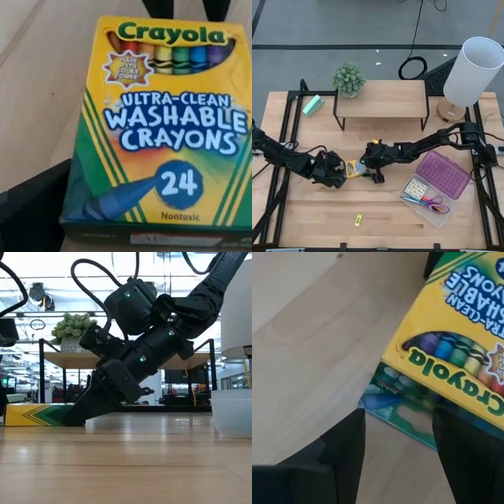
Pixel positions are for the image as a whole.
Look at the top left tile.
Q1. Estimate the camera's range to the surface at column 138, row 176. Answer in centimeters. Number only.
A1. 8.6

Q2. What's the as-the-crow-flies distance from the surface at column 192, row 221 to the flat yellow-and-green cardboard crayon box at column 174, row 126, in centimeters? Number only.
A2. 3.3

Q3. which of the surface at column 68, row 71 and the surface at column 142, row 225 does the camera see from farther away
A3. surface at column 68, row 71

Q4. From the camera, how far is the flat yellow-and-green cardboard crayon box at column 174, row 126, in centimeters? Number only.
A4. 9.5

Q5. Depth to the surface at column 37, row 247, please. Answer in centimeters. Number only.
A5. 7.6

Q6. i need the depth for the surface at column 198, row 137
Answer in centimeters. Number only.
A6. 9.3

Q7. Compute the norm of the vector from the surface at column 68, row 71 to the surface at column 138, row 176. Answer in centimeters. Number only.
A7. 8.1

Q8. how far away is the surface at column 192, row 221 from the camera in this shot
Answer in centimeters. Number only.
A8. 7.9

